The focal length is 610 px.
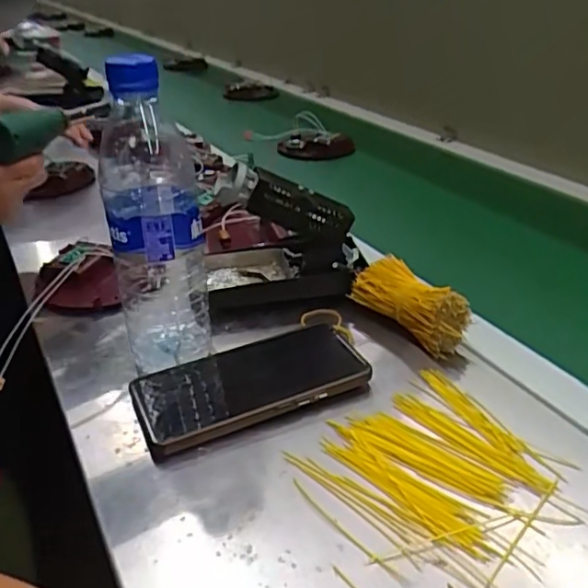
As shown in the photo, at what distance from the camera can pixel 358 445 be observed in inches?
15.12

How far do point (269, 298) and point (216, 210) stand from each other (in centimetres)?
18.1

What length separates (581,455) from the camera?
383mm

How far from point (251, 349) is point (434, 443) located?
0.163 metres

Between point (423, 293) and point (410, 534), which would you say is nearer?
point (410, 534)

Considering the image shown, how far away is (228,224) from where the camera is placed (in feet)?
2.126

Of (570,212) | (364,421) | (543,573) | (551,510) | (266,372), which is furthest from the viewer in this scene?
(570,212)

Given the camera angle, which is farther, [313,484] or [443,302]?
[443,302]

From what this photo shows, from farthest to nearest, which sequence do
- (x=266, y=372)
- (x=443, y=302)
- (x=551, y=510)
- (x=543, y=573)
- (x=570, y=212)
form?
(x=570, y=212) > (x=266, y=372) > (x=443, y=302) > (x=551, y=510) > (x=543, y=573)

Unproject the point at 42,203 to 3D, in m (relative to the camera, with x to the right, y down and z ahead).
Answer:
(-0.325, -0.117, 0.794)

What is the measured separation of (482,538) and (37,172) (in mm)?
555

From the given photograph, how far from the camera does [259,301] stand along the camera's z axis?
1.761 feet

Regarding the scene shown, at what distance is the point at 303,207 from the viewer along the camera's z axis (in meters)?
0.538

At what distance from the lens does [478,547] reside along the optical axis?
32.7 cm

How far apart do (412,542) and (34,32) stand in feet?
8.865

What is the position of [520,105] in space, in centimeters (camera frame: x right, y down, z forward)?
(57.1, -47.6, 154.9)

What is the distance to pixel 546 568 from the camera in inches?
12.39

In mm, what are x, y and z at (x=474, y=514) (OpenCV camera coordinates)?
(101, 124, 343)

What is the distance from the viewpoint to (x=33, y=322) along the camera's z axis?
1.832ft

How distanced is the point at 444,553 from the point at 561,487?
0.089m

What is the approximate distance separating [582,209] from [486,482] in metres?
0.388

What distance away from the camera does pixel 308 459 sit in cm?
38.6

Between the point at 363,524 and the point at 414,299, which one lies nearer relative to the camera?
the point at 363,524
